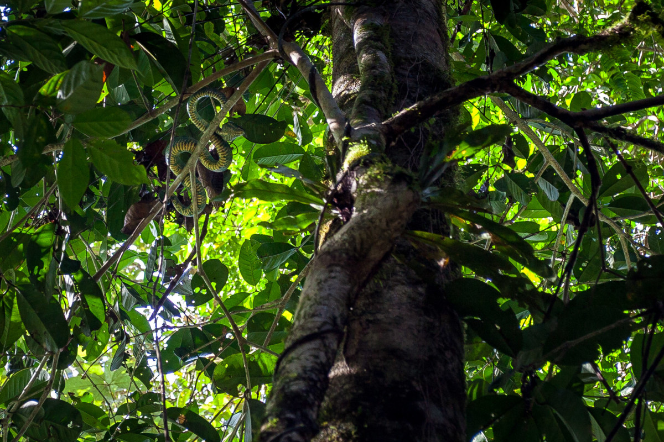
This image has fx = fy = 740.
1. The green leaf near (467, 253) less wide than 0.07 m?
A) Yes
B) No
A)
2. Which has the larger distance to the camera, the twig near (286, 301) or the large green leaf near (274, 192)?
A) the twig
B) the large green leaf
A)
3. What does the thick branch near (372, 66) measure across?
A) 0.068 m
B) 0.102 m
A)
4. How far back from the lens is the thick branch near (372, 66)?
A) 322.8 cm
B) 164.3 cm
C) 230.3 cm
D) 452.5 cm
B)
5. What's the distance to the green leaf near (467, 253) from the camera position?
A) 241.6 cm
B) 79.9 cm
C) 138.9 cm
C)
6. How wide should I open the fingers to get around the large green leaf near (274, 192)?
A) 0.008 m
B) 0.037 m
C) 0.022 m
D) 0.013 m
B)
